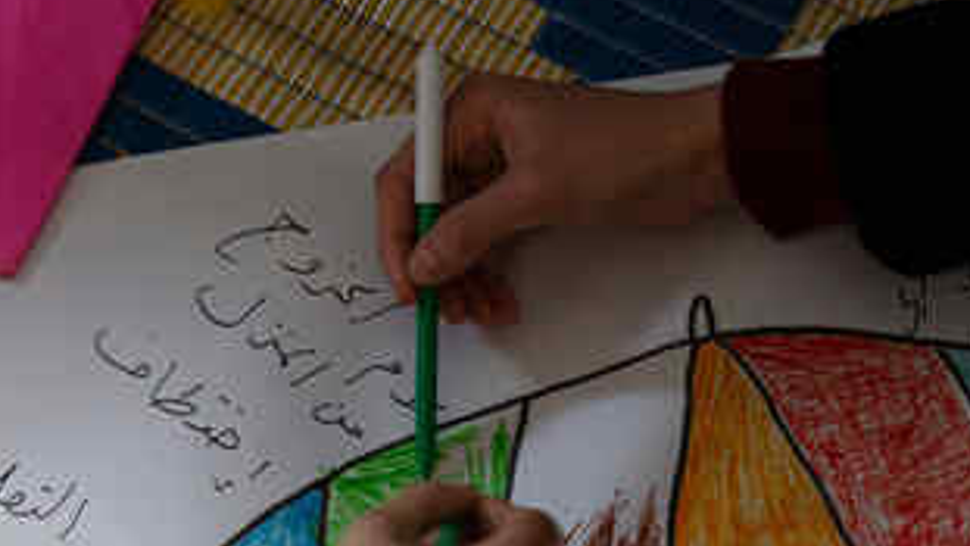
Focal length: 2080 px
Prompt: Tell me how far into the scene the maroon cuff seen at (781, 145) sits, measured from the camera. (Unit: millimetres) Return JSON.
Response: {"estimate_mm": 712}

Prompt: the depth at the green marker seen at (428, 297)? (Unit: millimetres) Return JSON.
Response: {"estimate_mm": 712}

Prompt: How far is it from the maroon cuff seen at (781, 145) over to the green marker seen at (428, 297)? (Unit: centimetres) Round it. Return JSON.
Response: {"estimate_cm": 13}

